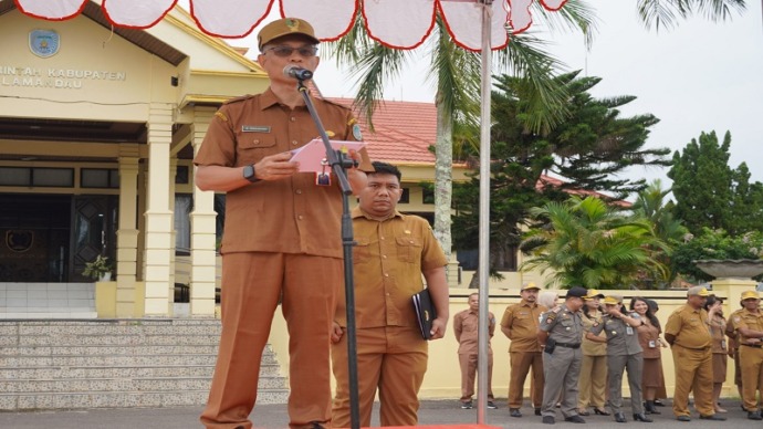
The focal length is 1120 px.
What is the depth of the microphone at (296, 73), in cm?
472.7
